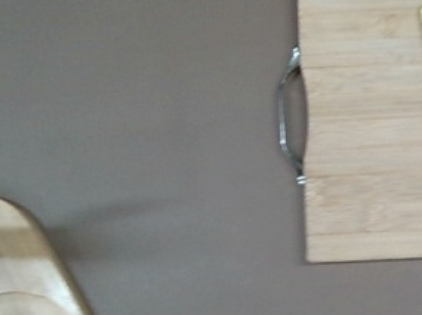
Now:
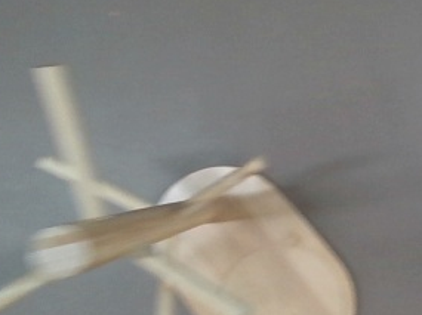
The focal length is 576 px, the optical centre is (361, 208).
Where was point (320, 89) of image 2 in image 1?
[111, 123]
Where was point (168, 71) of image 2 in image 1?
out of view
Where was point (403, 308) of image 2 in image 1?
out of view
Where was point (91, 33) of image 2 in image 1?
out of view
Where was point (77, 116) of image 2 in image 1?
out of view
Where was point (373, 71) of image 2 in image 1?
[174, 110]
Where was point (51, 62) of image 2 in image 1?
out of view
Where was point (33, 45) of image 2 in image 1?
out of view
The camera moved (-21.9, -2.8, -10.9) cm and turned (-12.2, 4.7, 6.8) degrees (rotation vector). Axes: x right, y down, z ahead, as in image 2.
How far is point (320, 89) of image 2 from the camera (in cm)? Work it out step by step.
In image 1: (111, 123)
Lens distortion: small
Without the rotation = (111, 123) rotated by (12.2, -4.7, -6.8) degrees = (21, 22)
Disparity in x = 21 - 320 = -299 px
Pixels from centre = 21 - 361 = -340 px
Depth = (focal length * move right - pixels from centre * move ahead) / disparity = (576 * (-21.9) - (-340) * (-10.9)) / (-299) = (-12614.4 - 3706) / (-299) = -16320.4 / (-299) = 54.6 cm
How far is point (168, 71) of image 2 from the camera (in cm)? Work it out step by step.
In image 1: out of view, so can't triangulate
Depth by eye: about 53.3 cm
